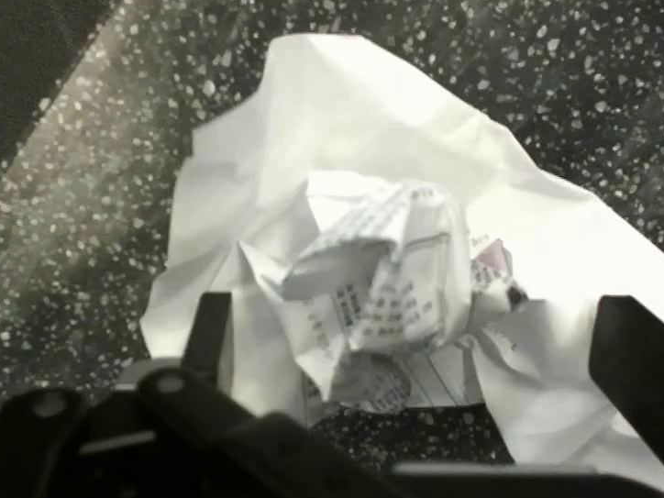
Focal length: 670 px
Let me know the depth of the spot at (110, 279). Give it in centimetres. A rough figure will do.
19cm
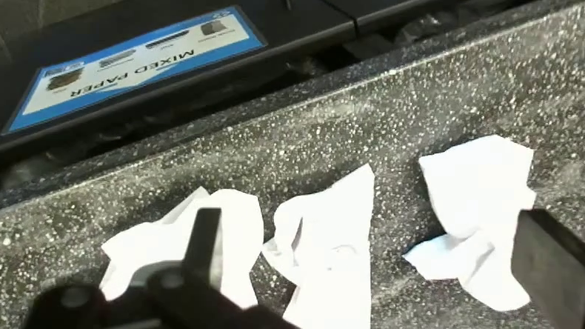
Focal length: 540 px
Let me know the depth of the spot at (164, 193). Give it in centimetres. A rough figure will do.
40cm
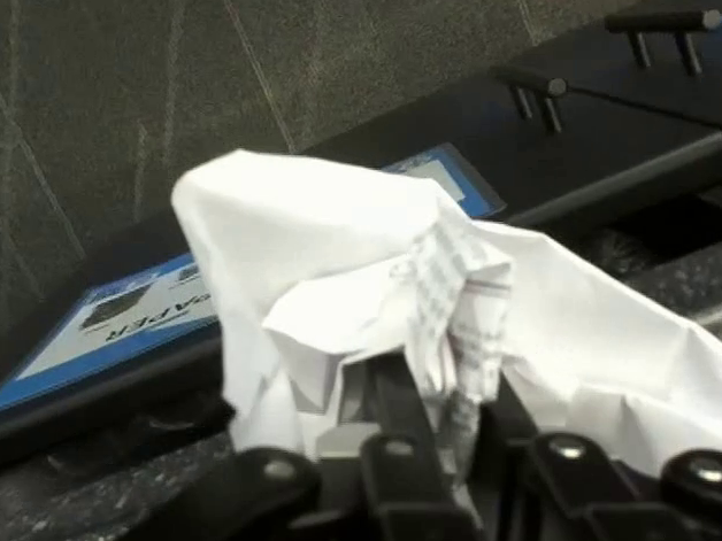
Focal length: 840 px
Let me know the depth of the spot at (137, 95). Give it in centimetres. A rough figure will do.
101cm
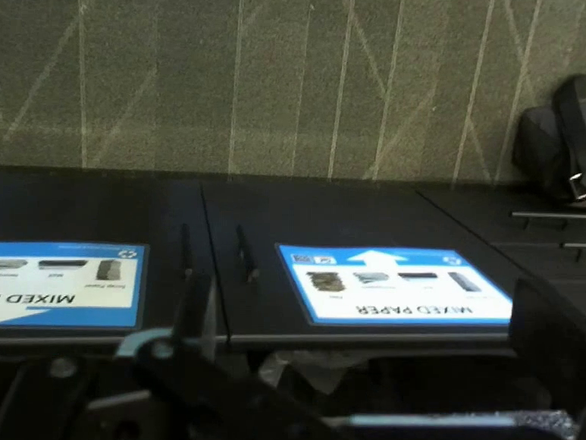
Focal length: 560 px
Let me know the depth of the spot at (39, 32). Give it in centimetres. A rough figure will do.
104cm
